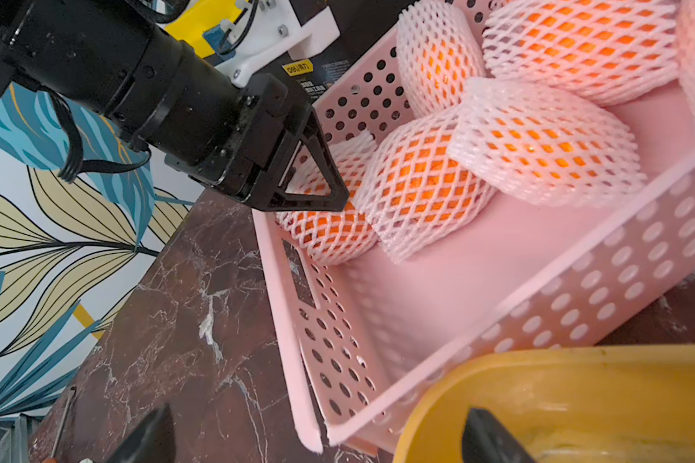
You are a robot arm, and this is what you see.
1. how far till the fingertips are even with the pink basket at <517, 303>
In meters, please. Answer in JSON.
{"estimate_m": 0.064}
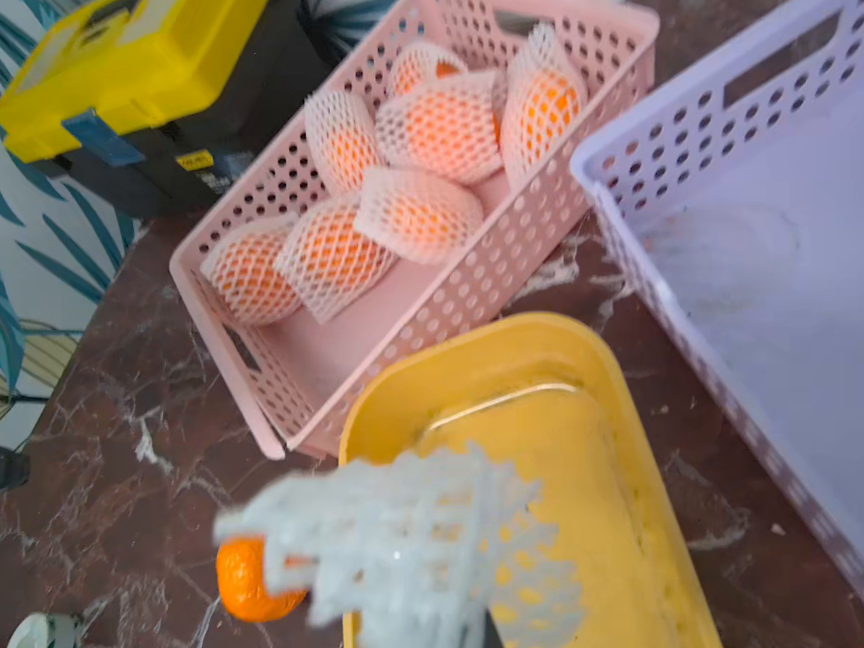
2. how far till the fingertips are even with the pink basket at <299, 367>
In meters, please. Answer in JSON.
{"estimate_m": 0.306}
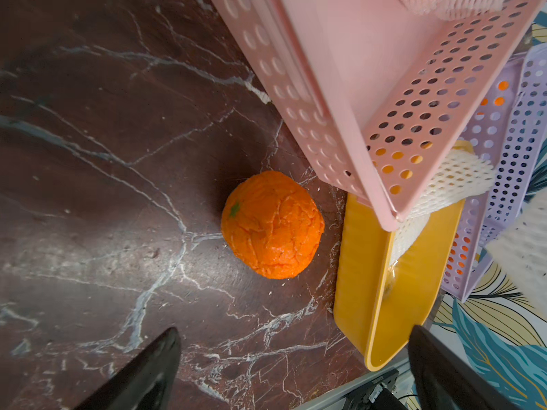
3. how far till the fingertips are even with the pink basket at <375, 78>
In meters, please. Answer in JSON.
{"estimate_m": 0.185}
